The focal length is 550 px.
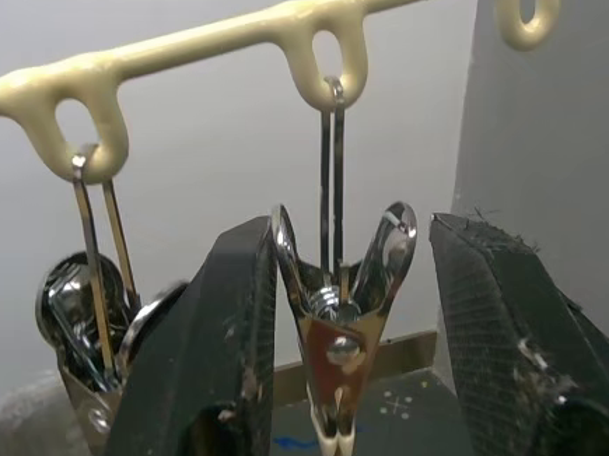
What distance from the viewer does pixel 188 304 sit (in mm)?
75

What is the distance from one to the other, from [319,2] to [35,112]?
0.055 metres

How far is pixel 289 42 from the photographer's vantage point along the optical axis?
10.1 cm

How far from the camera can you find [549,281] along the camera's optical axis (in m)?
0.074

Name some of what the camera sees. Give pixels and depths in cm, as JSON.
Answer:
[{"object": "metal clip", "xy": [338, 332], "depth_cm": 10.4}]

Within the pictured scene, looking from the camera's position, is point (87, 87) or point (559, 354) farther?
point (87, 87)

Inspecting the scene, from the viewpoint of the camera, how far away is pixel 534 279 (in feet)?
0.245

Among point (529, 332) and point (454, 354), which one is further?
point (454, 354)

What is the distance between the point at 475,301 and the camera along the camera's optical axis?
0.081 metres

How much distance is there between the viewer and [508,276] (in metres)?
0.075

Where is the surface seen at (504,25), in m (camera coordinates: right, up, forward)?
(0.046, 0.046, 0.122)

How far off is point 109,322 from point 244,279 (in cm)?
5.3

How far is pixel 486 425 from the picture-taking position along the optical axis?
0.252 feet

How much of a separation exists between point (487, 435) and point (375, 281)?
0.033 meters

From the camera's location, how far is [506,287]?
0.240 feet

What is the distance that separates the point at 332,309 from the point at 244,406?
0.142ft

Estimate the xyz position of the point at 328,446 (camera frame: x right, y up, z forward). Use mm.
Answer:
(5, -45, 119)
